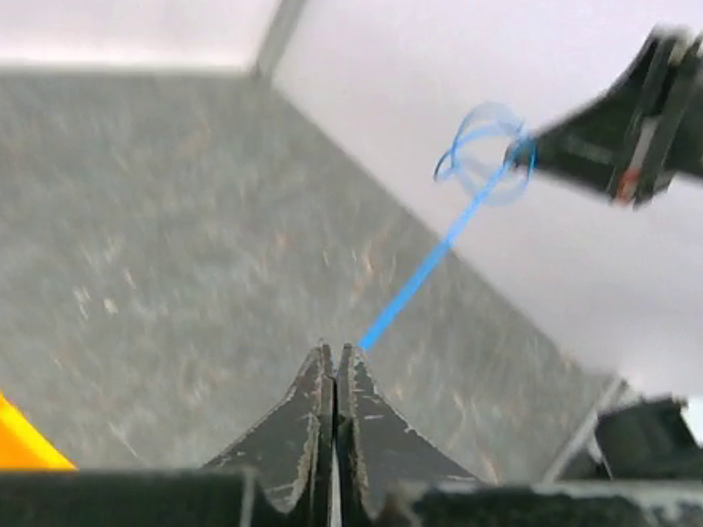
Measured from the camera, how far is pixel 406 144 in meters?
0.931

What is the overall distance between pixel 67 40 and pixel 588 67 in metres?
0.635

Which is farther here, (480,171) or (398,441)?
(480,171)

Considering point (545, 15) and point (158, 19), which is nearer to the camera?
point (545, 15)

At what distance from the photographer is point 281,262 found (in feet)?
2.182

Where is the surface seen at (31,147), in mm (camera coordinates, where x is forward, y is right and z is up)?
(608, -313, 113)

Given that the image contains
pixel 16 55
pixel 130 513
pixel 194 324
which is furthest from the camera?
pixel 16 55

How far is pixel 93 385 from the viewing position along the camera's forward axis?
1.475 feet

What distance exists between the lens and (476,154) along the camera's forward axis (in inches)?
34.34

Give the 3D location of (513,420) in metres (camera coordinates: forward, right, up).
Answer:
(0.656, 0.171, -0.166)

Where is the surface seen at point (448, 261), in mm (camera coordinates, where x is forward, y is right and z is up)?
(842, 129, 3)

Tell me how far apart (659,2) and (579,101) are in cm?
13.4

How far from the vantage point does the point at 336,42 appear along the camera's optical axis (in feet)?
3.179

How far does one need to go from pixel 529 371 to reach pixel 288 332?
1.036 feet

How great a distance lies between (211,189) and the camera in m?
0.701

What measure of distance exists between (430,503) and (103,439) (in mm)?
441

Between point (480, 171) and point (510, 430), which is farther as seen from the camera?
point (480, 171)

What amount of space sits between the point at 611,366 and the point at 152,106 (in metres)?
0.678

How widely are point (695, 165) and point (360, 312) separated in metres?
0.376

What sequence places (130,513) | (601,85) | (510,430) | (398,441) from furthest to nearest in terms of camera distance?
(601,85) > (510,430) > (398,441) > (130,513)

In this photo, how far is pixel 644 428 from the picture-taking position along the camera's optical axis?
0.506 meters

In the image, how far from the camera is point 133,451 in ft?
1.400

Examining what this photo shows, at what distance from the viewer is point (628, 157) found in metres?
0.373
